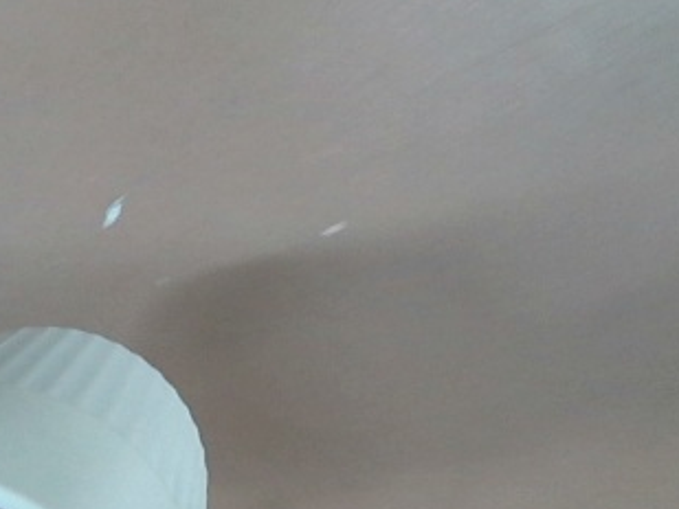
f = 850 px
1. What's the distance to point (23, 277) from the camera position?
26.9 cm
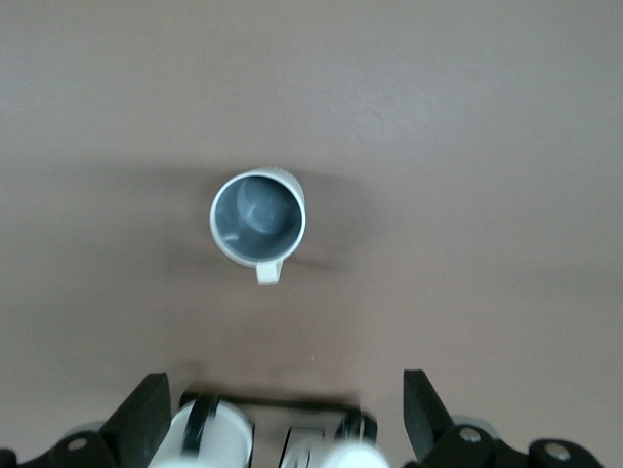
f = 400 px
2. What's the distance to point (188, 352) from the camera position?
48.1 cm
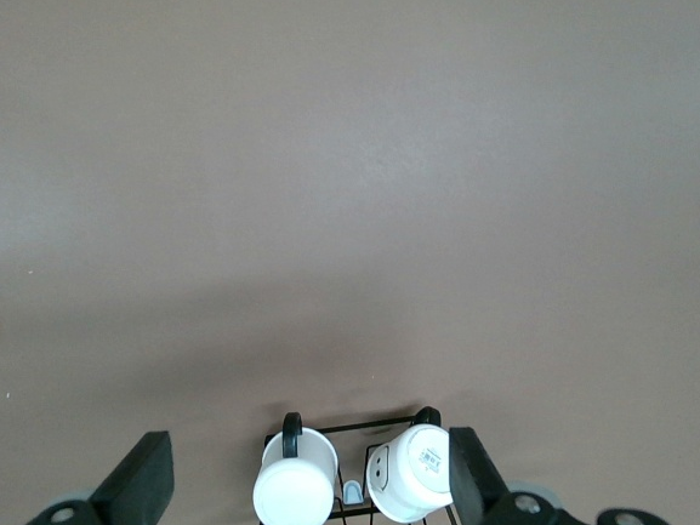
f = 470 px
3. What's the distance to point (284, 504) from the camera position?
49.0 cm
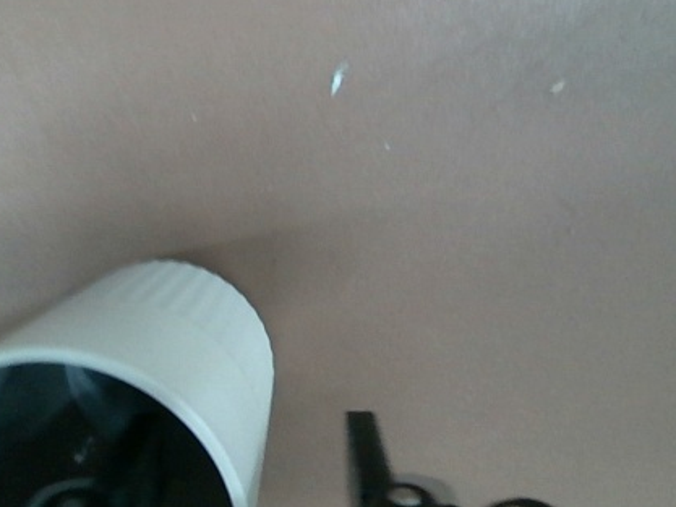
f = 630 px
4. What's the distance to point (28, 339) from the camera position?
13.3 cm
